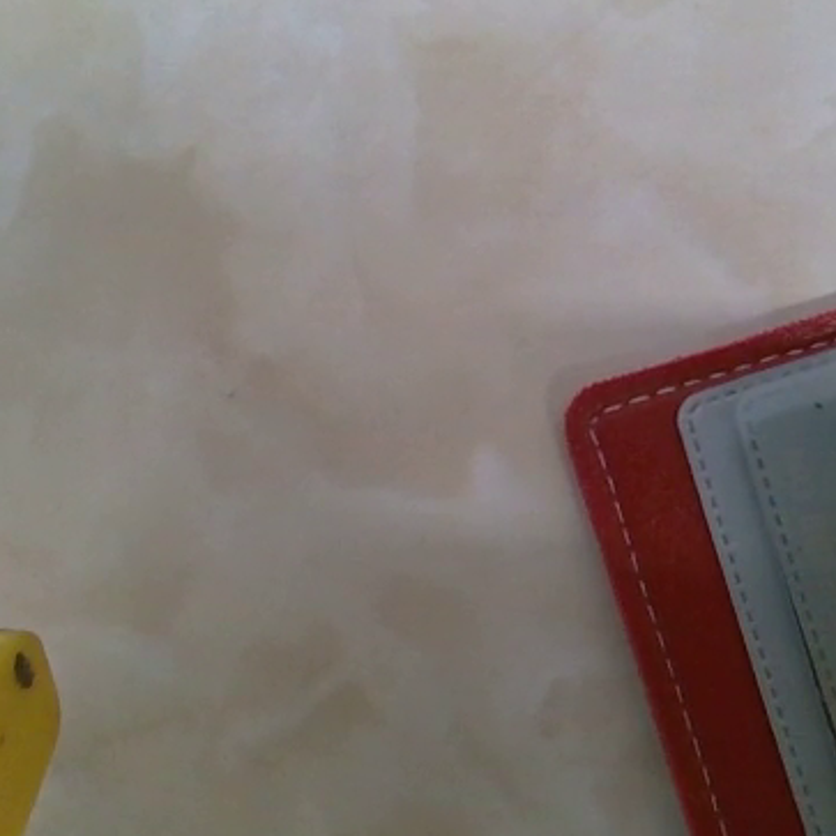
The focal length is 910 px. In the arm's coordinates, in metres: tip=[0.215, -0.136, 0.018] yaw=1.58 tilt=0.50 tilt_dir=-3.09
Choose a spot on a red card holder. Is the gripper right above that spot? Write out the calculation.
Red card holder: pixel (629, 459)
Where the gripper would land: (503, 656)
Offset right in the picture ≈ 0.014 m
Offset up in the picture ≈ 0.023 m
Picture right, in the arm's axes = (cos(yaw), sin(yaw)) = (cos(1.58), sin(1.58)) = (-0.009, 1.000)
Picture up, in the arm's axes = (-sin(yaw), cos(yaw)) = (-1.000, -0.009)
Move = offset right × picture right + offset up × picture up = 0.014 × (-0.009, 1.000) + 0.023 × (-1.000, -0.009) = (-0.023, 0.014) m
Target = tip + move = (0.215, -0.136) + (-0.023, 0.014) = (0.192, -0.122) m
Length of the move = √((-0.023)² + 0.014²) = 0.027 m
Lined up (within 0.02 m)? 0.027 ≥ 0.02, so no
